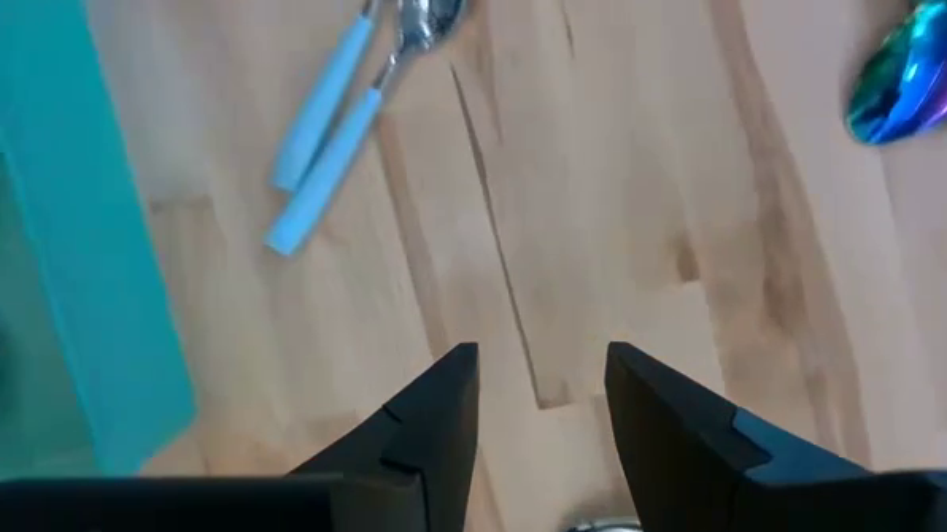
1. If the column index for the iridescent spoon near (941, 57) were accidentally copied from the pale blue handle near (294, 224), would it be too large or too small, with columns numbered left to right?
Too small.
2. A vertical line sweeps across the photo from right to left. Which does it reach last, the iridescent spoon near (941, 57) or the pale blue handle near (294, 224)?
The pale blue handle.
